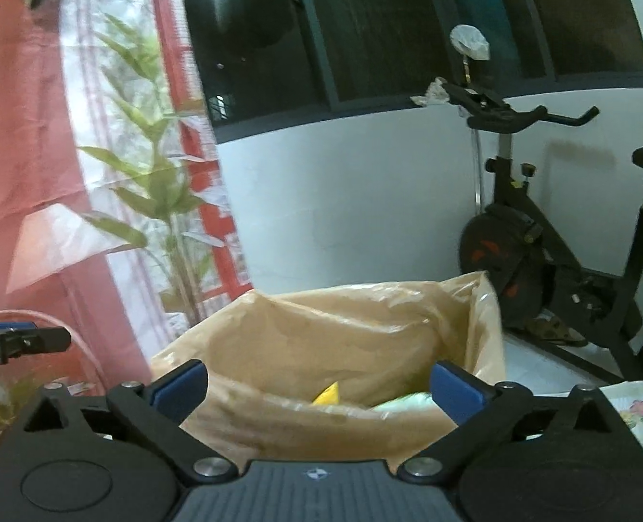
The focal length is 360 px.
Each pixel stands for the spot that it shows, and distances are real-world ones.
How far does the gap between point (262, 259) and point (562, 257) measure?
1036mm

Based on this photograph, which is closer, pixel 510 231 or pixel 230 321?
pixel 230 321

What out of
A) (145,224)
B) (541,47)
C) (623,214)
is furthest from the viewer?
(541,47)

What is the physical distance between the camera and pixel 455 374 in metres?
0.102

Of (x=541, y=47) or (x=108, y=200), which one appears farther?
(x=541, y=47)

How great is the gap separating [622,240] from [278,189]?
4.157ft

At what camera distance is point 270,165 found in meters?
1.217

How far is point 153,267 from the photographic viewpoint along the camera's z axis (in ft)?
2.370

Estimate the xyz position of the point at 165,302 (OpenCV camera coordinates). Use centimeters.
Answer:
(-34.7, 9.0, 74.4)

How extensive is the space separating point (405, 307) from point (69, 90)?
2.391ft

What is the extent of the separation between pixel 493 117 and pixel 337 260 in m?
0.771

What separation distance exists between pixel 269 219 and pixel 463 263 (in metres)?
0.857

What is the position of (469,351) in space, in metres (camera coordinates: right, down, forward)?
(0.148, 0.089, 0.329)

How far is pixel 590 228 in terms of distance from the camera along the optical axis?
42.34 inches

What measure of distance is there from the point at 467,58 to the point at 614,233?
103.4cm

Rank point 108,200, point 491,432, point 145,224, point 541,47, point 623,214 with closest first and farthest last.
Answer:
point 491,432 → point 108,200 → point 145,224 → point 623,214 → point 541,47

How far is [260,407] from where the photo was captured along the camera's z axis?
0.771 ft

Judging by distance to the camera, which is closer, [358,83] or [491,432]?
[491,432]

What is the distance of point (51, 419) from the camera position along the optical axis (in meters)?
0.066

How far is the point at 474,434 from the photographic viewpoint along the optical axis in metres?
0.063

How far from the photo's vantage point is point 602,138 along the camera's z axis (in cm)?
90.8

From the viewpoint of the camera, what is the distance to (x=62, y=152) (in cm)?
52.9

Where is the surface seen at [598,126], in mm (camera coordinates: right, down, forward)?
(962, -479, 907)
